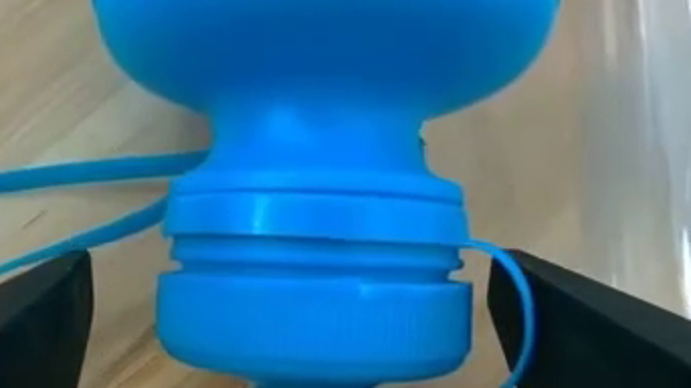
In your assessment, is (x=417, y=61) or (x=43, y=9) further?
(x=43, y=9)

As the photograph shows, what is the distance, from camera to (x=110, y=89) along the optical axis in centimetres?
12.8

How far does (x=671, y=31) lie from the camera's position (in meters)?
0.178

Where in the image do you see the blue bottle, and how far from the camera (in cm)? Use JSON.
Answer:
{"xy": [326, 53], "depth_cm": 7.9}

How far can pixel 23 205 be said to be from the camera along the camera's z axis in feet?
0.394

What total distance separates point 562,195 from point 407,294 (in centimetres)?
9.2

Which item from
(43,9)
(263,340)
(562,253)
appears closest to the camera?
(263,340)

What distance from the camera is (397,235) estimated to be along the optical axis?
79 millimetres

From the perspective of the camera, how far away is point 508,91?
15.9 cm

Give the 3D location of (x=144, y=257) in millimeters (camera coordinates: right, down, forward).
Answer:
(-40, 13, 127)

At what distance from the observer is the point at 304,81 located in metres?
0.081

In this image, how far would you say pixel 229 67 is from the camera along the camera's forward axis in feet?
0.264

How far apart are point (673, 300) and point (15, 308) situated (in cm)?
14.8

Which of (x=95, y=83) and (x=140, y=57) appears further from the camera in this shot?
(x=95, y=83)

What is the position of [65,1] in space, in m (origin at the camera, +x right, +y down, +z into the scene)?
(-0.058, -0.040, 0.126)

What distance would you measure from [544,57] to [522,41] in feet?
0.262

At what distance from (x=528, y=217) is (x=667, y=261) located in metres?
0.038

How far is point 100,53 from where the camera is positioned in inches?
5.04
